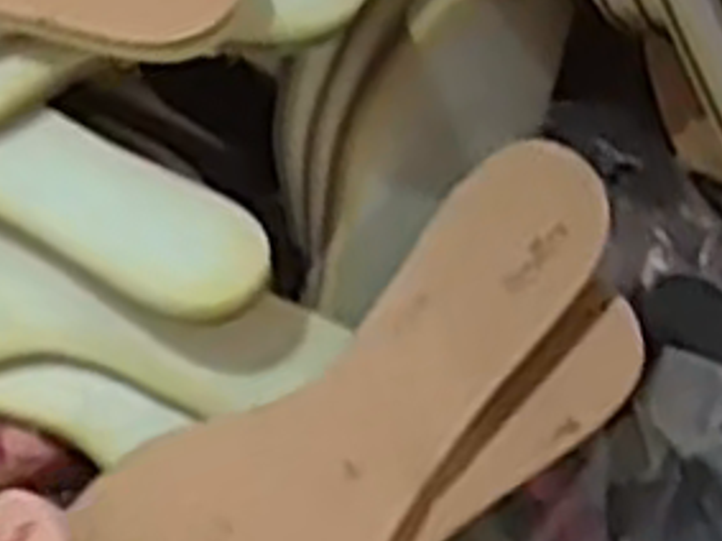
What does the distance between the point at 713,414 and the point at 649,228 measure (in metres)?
0.09

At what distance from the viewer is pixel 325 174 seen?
641 mm

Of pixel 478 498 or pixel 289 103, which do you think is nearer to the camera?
pixel 478 498

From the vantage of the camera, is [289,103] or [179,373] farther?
[289,103]

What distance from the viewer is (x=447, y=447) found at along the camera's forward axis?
0.52 m

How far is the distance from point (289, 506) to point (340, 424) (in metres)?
0.03

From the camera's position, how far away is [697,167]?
0.62m

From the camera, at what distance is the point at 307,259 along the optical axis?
0.65 m

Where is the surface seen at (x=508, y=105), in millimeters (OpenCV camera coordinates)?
(59, -65, 649)

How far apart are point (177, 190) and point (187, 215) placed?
12mm

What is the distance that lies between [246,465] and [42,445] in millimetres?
91

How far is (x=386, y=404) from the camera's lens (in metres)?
0.53

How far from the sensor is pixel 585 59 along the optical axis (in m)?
0.64

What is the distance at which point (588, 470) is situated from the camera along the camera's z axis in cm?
57.5

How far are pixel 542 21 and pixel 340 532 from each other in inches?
8.84

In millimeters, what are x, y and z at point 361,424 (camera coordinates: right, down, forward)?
(0, 49, 527)

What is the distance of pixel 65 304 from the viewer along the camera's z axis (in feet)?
1.91

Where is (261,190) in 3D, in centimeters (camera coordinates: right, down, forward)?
(-4.0, -3.2, 65.5)

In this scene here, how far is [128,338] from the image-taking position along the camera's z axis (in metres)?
0.58

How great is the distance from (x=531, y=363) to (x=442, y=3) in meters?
0.15
